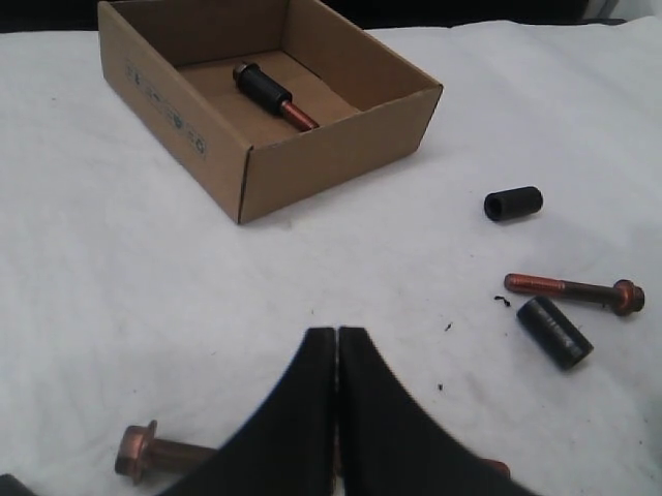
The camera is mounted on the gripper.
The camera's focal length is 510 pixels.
Which of the two, the copper bolt at (155, 453) or the white cloth at (124, 310), is further from the camera?
Answer:
The white cloth
please estimate depth for the spot at pixel (89, 262)
[cm]
Answer:
22.5 centimeters
What's the distance to the spot at pixel (10, 427) from the camera position (cm)?
Answer:
17.2 centimeters
Tell me the distance from the viewpoint to the spot at pixel (57, 237). [cm]
Answer:
23.1 centimeters
Let me know the depth of the spot at pixel (568, 278). [cm]
Answer:
29.3 centimeters
Of the two, the spot at pixel (479, 151) and the spot at pixel (431, 472), which is closest to the camera?
Answer:
The spot at pixel (431, 472)
